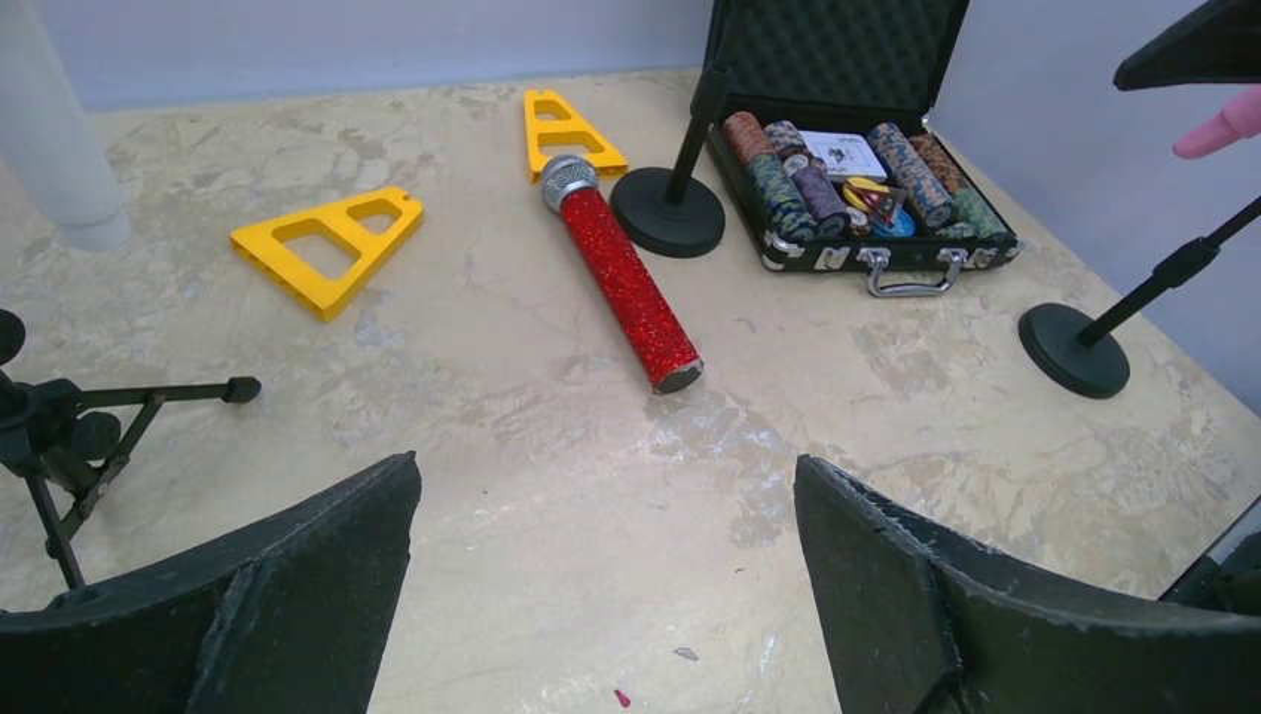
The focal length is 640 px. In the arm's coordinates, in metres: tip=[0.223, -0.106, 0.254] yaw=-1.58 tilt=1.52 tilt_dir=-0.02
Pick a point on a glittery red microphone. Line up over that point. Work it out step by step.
Glittery red microphone: pixel (671, 363)
Where the gripper would land: (515, 692)
Offset right in the picture ≈ 0.081 m
Offset up in the picture ≈ 0.206 m
Picture right, in the arm's axes = (cos(yaw), sin(yaw)) = (cos(-1.58), sin(-1.58)) = (-0.009, -1.000)
Picture up, in the arm's axes = (-sin(yaw), cos(yaw)) = (1.000, -0.009)
Move = offset right * picture right + offset up * picture up = 0.081 * (-0.009, -1.000) + 0.206 * (1.000, -0.009) = (0.205, -0.083) m
New position = tip + move = (0.223, -0.106) + (0.205, -0.083) = (0.428, -0.189) m
Distance to move = sqrt(0.205^2 + (-0.083)^2) = 0.221 m
Lined up before the move (within 0.02 m)? 0.221 >= 0.02, so no
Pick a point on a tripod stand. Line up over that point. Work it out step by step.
Tripod stand: pixel (58, 438)
Where the gripper would land: (515, 692)
Offset right in the picture ≈ -0.215 m
Offset up in the picture ≈ 0.074 m
Picture right, in the arm's axes = (cos(yaw), sin(yaw)) = (cos(-1.58), sin(-1.58)) = (-0.009, -1.000)
Picture up, in the arm's axes = (-sin(yaw), cos(yaw)) = (1.000, -0.009)
Move = offset right * picture right + offset up * picture up = -0.215 * (-0.009, -1.000) + 0.074 * (1.000, -0.009) = (0.076, 0.214) m
New position = tip + move = (0.223, -0.106) + (0.076, 0.214) = (0.299, 0.108) m
Distance to move = sqrt(0.076^2 + 0.214^2) = 0.227 m
Lined up before the move (within 0.02 m)? 0.227 >= 0.02, so no
